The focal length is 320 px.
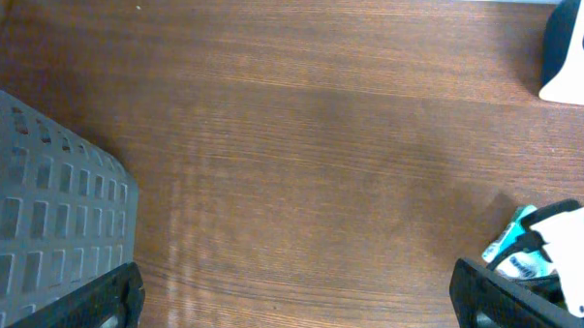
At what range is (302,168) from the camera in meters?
0.40

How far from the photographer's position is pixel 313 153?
399mm

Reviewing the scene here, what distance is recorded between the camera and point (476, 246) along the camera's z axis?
0.35m

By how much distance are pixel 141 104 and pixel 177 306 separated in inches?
10.67

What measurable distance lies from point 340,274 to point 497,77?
31.8 centimetres

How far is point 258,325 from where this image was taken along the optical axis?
14.15 inches

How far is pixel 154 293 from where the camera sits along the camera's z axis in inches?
14.94

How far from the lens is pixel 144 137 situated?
428 mm

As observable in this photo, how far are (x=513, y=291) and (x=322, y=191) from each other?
315 mm

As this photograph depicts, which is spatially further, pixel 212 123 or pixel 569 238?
pixel 212 123

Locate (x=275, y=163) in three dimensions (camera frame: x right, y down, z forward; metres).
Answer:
(-0.020, -0.001, 0.401)

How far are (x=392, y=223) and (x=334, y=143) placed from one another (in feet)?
0.40

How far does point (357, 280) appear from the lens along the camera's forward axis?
35.9cm

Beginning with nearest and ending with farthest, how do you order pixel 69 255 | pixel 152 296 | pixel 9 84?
1. pixel 69 255
2. pixel 152 296
3. pixel 9 84

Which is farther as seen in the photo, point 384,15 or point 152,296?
point 384,15

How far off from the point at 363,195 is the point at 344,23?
24.0 cm

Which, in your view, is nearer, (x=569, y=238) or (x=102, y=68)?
(x=569, y=238)

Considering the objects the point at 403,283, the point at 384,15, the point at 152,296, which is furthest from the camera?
the point at 384,15

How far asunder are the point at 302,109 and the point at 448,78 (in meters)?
0.19

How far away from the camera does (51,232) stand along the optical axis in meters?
0.25

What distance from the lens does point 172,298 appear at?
376 millimetres

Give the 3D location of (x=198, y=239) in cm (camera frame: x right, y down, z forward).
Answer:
(-11.5, 9.3, 38.9)

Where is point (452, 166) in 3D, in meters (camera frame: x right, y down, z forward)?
(0.196, 0.004, 0.377)
